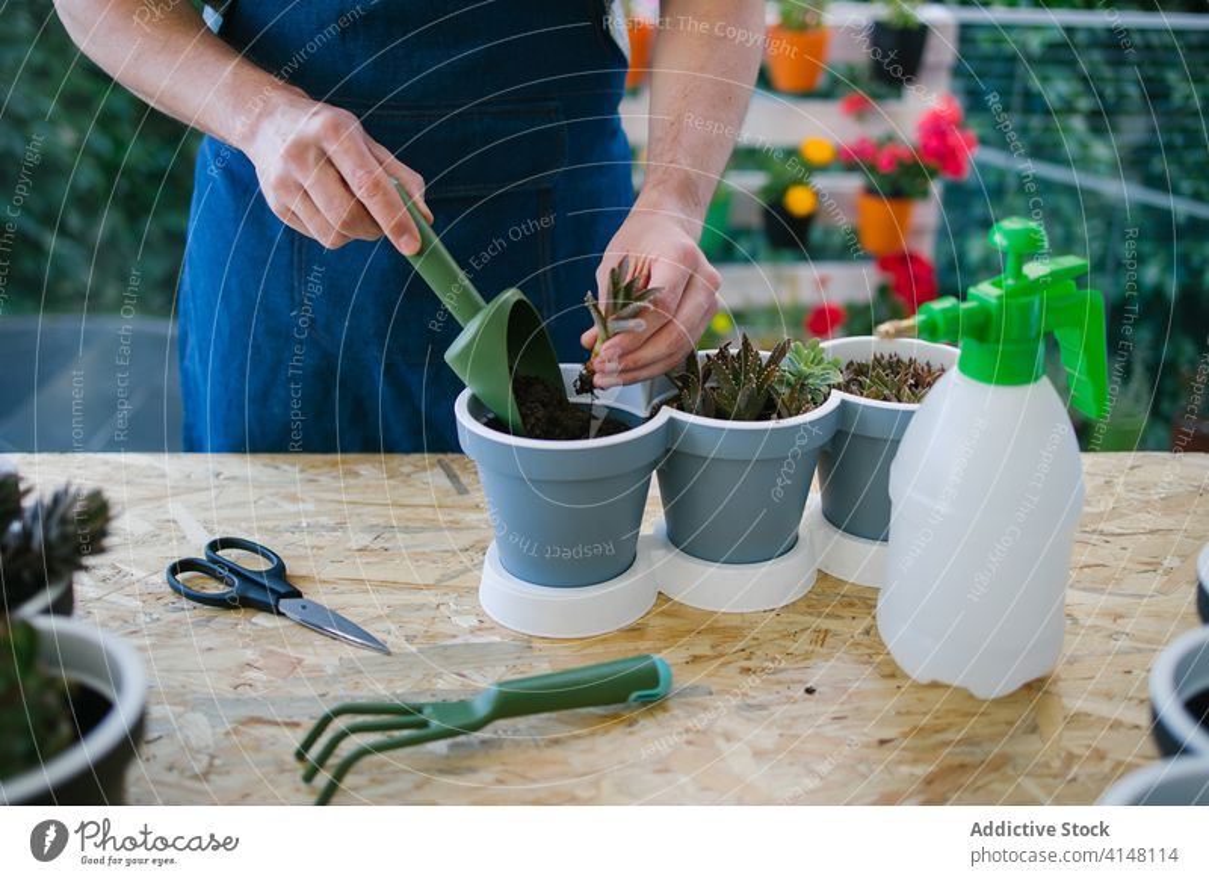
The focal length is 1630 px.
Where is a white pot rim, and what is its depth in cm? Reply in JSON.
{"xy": [553, 443], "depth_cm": 98.2}
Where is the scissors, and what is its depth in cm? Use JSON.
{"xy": [262, 590], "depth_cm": 104.7}
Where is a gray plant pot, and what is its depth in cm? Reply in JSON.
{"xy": [564, 493], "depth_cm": 100.0}
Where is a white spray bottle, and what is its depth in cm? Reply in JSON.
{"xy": [992, 478], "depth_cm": 92.7}
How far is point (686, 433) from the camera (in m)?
1.027
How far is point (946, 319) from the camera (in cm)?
91.2
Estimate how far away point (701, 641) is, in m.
1.032
